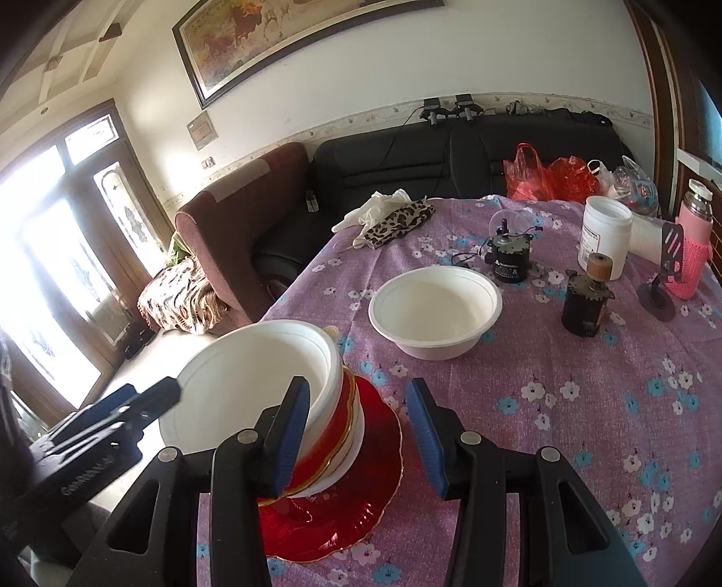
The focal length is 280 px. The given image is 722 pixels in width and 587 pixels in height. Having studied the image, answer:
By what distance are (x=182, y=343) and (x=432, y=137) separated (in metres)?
2.222

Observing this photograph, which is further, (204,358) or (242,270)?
(242,270)

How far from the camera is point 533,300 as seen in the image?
31.7cm

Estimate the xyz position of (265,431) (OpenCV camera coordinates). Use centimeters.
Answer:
(-3.1, 4.1, 8.4)

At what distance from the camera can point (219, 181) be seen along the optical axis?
1.157 metres

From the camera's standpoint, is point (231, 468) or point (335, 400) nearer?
point (231, 468)

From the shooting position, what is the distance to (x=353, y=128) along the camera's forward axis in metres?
1.447

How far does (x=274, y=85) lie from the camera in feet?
4.393

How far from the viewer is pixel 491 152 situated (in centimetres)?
104.2

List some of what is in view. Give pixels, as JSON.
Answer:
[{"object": "red plate", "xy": [362, 497]}, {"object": "purple flowered tablecloth", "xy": [587, 407]}, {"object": "white jar", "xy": [602, 237]}, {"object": "pink flask", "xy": [692, 239]}]

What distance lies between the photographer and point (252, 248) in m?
1.366

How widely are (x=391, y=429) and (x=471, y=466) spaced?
0.532 ft

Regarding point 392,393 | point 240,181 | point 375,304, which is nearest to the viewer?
point 392,393

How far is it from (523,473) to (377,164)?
151.4 centimetres

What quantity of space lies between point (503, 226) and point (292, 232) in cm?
121.0

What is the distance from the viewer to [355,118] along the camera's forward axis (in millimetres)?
1398

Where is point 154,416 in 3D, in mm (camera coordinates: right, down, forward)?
(-115, 60, 118)

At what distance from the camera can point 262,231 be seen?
140.1 centimetres
